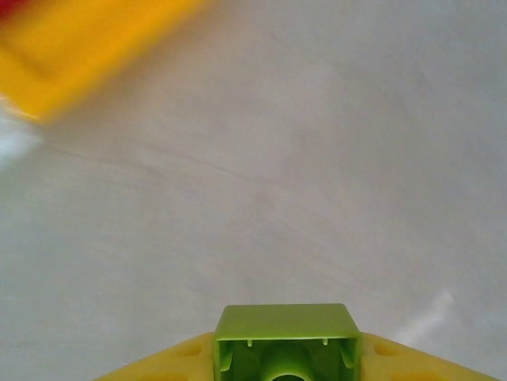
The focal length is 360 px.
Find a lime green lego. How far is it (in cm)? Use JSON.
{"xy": [286, 360], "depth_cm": 7.7}
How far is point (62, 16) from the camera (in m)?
0.128
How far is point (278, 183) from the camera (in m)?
0.175
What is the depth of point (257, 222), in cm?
17.3
